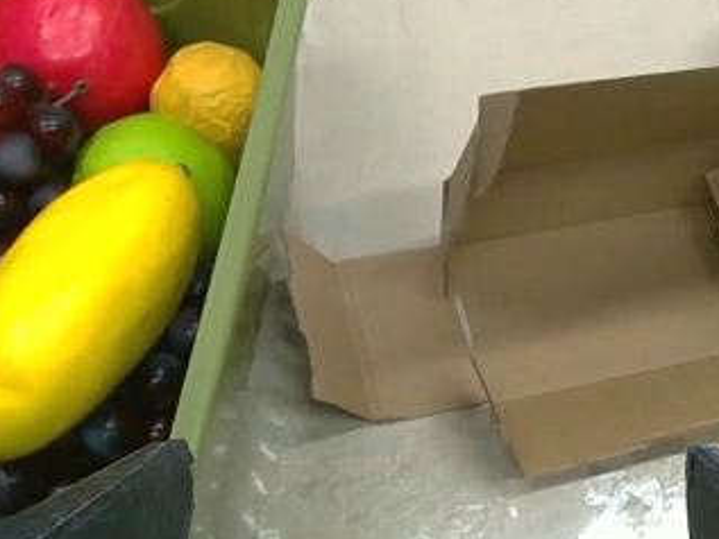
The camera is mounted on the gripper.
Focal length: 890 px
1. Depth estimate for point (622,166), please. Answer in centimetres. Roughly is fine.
43 cm
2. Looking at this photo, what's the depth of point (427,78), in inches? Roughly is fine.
20 in
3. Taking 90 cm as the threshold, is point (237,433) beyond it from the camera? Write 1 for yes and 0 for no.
0
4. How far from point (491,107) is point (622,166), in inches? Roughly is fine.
5 in
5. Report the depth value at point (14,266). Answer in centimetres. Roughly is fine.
31 cm
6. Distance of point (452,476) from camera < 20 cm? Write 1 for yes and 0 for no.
0
